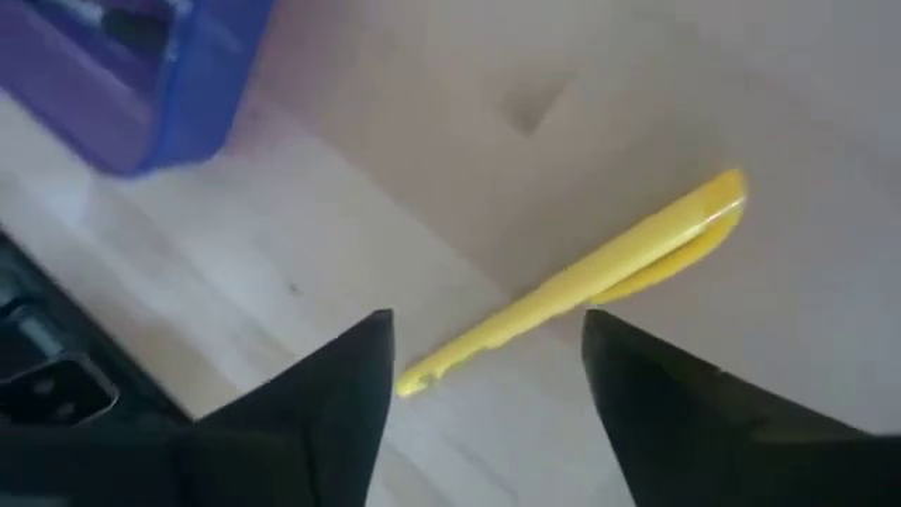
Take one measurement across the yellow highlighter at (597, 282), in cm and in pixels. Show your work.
Actual size ≈ 13.7 cm
Opposite edges: (406, 396), (745, 195)
Apparent size = sqrt((745 - 406)^2 + (396 - 195)^2) = 394 px
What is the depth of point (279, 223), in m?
0.191
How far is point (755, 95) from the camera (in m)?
0.115
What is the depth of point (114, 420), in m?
0.242
